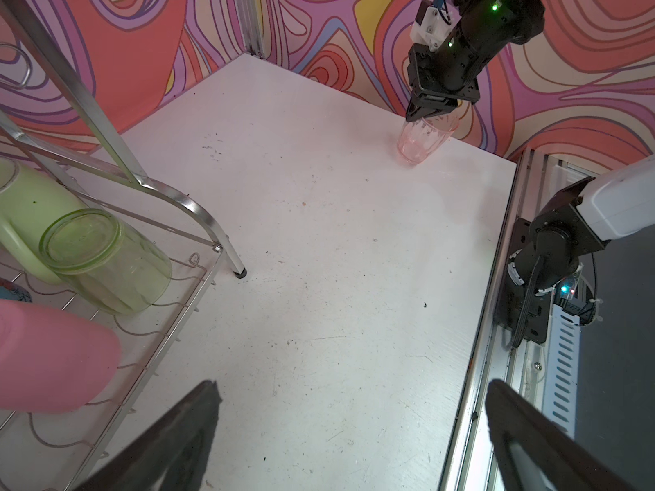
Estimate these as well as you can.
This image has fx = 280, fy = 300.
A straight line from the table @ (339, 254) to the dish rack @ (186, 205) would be 219 mm long.
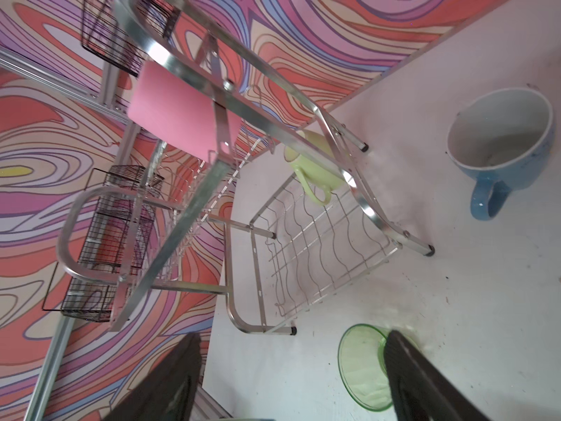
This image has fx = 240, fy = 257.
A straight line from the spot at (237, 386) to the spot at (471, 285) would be 565 mm long.
